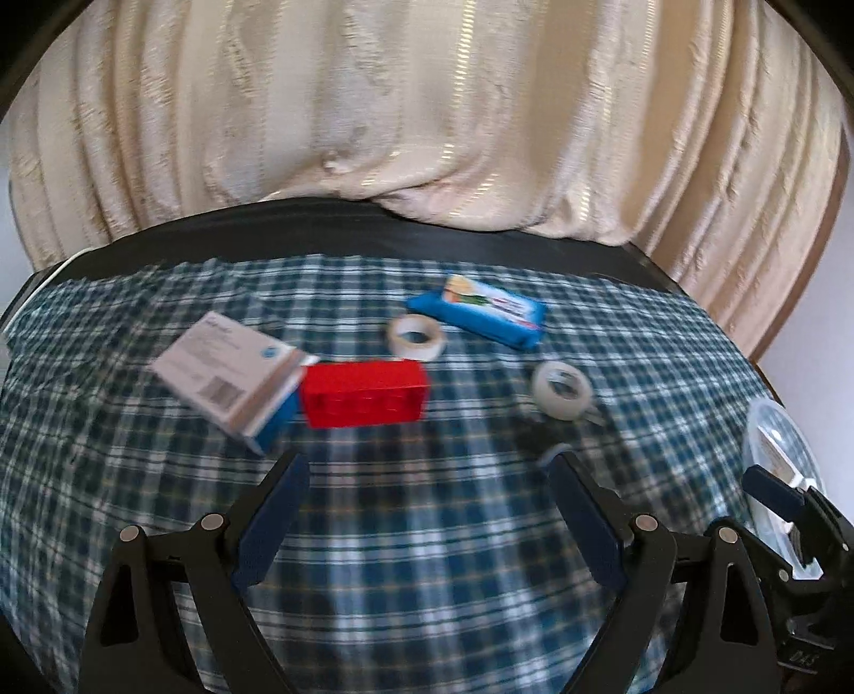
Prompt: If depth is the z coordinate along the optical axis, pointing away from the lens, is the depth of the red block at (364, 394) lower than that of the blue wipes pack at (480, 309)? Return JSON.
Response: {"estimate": "yes"}

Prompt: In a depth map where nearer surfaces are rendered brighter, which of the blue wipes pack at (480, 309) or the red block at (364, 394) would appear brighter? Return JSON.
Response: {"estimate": "the red block"}

